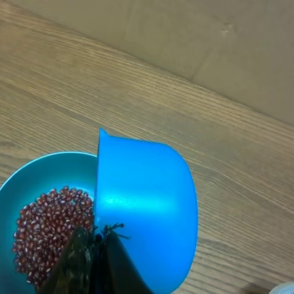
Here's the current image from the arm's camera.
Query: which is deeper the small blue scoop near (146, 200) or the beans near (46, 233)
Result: the beans
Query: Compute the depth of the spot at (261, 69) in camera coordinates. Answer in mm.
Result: Close to 448 mm.
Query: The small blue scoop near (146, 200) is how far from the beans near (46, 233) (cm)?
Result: roughly 22.4 cm
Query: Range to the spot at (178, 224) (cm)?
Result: The spot at (178, 224) sits about 10.5 cm away.
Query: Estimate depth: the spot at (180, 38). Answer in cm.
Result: Depth: 44.0 cm.
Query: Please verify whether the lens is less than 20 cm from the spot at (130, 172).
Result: yes
